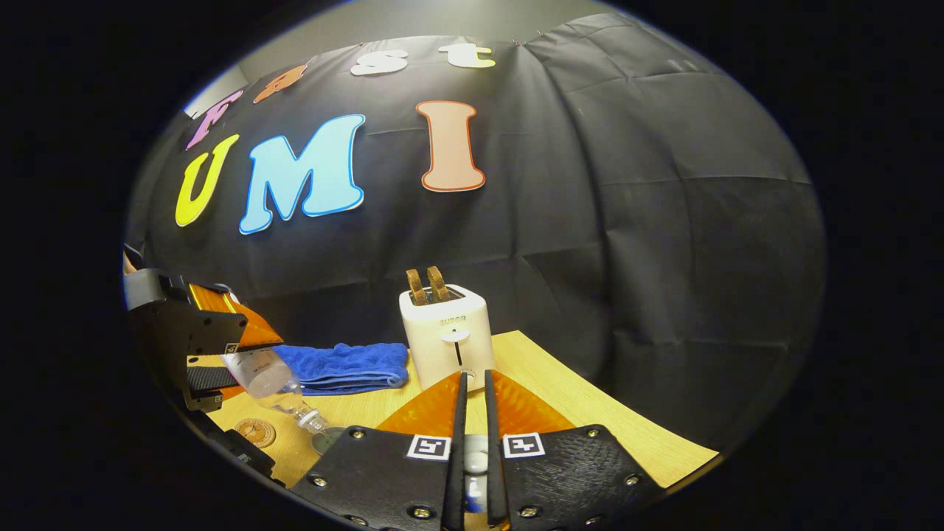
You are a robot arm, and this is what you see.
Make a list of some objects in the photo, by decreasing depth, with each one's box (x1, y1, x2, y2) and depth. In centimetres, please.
1. blue letter M: [239, 114, 365, 235]; 41.5 cm
2. blue towel: [273, 344, 408, 396]; 35.8 cm
3. white toaster: [399, 284, 496, 392]; 29.9 cm

